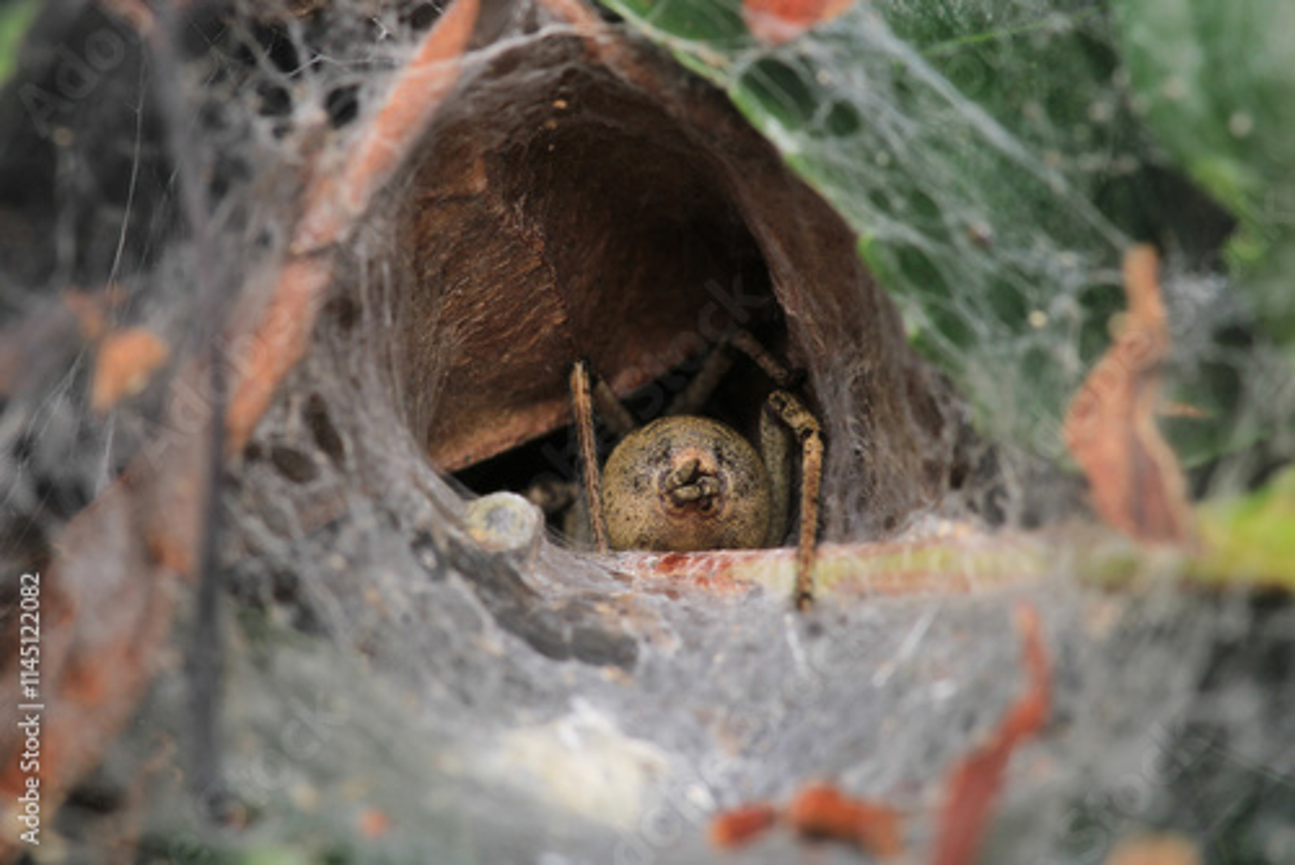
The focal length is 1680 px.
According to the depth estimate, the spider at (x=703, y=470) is 2.9 in from the camera.
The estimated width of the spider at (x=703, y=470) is 0.4 in.
